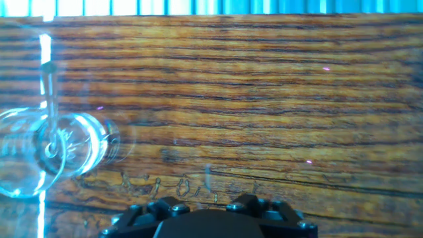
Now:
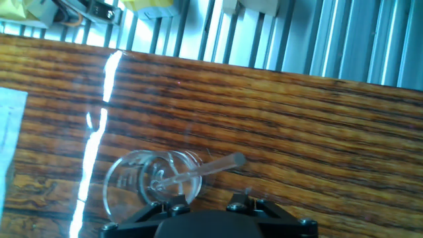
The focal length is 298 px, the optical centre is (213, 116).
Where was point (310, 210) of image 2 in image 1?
[218, 147]
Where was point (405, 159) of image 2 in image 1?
[296, 82]
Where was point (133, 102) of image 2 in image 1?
[20, 71]
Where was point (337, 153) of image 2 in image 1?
[235, 88]
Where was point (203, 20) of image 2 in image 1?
out of view
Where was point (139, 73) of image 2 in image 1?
[21, 39]
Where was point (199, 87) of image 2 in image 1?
[88, 44]
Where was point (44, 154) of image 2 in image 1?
out of view
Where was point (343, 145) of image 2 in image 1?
[239, 78]
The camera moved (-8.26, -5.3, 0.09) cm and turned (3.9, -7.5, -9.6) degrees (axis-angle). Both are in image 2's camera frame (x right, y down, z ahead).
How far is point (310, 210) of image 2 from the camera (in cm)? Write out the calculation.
In image 1: (218, 147)
Lens distortion: small
Corrected for the turn = (218, 147) rotated by (-3.9, 7.5, 9.6) degrees = (250, 172)
Disparity in x = 250 - 310 = -60 px
Pixels from centre = 250 - 213 = 37 px
Depth = (focal length · move right - pixels from centre · move ahead) / disparity = (298 · (-8.26) - 37 · 0.09) / (-60) = (-2461.48 - 3.33) / (-60) = -2464.81 / (-60) = 41.1 cm
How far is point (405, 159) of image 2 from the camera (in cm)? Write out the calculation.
In image 1: (296, 82)
Lens distortion: small
Corrected for the turn = (296, 82) rotated by (-3.9, 7.5, 9.6) degrees = (342, 119)
Disparity in x = 342 - 405 = -63 px
Pixels from centre = 342 - 213 = 129 px
Depth = (focal length · move right - pixels from centre · move ahead) / disparity = (298 · (-8.26) - 129 · 0.09) / (-63) = (-2461.48 - 11.61) / (-63) = -2473.09 / (-63) = 39.3 cm
